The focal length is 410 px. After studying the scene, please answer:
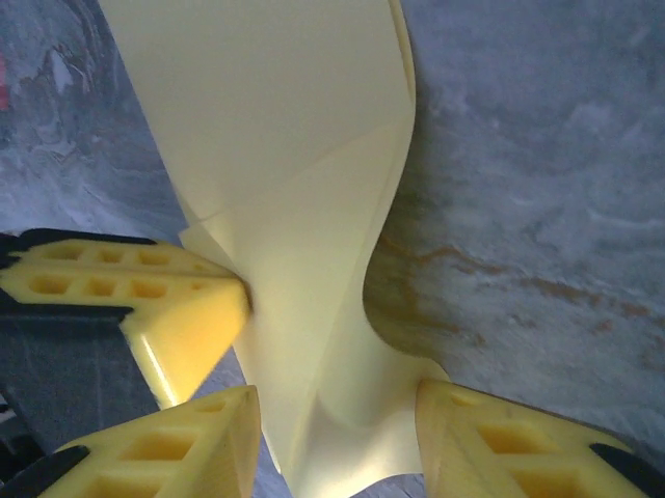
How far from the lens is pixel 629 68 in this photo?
5.5cm

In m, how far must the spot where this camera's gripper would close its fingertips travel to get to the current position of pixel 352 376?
0.01

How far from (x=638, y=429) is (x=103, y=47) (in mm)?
192

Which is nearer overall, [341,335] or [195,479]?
[195,479]

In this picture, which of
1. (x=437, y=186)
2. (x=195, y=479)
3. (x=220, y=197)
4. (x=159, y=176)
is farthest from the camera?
(x=159, y=176)

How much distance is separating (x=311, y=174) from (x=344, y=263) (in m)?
0.02

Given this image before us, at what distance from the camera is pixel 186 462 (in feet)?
0.20

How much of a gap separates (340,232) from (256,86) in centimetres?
4.3

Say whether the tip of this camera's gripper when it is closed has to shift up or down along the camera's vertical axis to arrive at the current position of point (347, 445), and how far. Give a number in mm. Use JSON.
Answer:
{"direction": "down", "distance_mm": 19}

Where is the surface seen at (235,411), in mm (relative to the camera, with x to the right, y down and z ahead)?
(-19, 31, 77)

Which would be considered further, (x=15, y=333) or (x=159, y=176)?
(x=159, y=176)

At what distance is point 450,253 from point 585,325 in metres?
0.03

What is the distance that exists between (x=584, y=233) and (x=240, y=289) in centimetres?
9.5

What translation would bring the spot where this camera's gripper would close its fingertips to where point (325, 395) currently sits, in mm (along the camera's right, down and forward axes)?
(-3, 6, 21)

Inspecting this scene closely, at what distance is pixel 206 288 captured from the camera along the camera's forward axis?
0.392 feet

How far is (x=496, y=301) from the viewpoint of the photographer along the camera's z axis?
7.7 cm

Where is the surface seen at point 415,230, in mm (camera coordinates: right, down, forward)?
(17, -4, 84)

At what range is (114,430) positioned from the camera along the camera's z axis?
0.07 meters

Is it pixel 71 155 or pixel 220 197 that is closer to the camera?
pixel 220 197

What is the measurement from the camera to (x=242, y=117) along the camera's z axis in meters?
0.11

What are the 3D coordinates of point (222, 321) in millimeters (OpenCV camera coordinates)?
(-34, 22, 122)

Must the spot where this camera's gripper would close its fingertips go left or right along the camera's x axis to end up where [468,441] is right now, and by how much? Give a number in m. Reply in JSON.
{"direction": "right", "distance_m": 0.021}

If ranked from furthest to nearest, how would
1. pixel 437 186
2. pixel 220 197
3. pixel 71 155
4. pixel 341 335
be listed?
pixel 71 155
pixel 220 197
pixel 341 335
pixel 437 186

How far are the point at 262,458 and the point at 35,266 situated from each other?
10.8 cm

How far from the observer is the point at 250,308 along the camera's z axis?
0.13 meters

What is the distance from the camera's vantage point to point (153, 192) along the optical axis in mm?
157

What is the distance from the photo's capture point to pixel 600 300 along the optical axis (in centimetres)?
6.5
